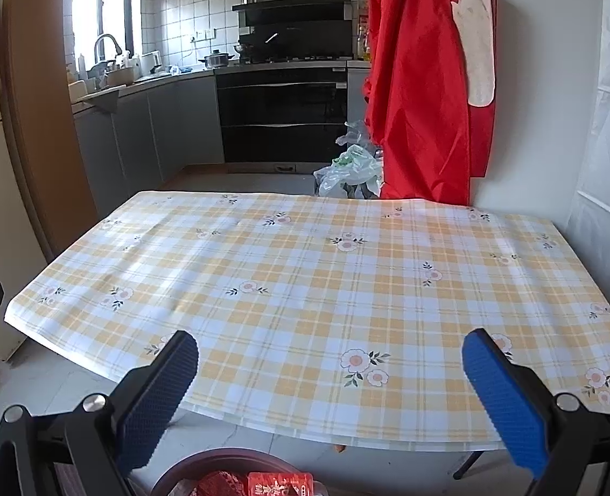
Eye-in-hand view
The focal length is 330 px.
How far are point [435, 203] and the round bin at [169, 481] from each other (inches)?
31.7 inches
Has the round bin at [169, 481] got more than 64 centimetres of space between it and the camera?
no
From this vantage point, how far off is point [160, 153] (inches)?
80.8 inches
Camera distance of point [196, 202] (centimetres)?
85.7 centimetres
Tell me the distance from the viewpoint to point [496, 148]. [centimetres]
66.3 centimetres
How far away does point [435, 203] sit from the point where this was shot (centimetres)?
77.6 centimetres
